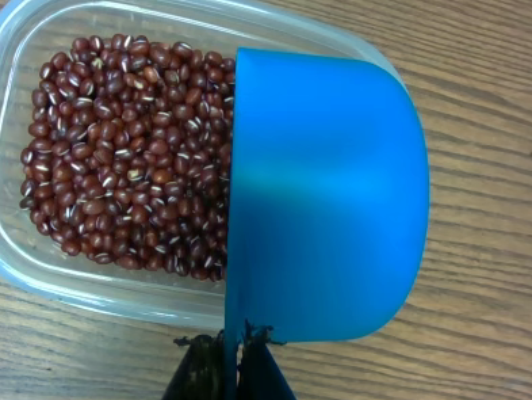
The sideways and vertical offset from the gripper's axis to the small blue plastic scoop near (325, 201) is 23 mm right and 21 mm up.
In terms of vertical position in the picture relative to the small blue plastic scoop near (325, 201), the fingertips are further down.
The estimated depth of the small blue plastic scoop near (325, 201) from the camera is 119 mm.
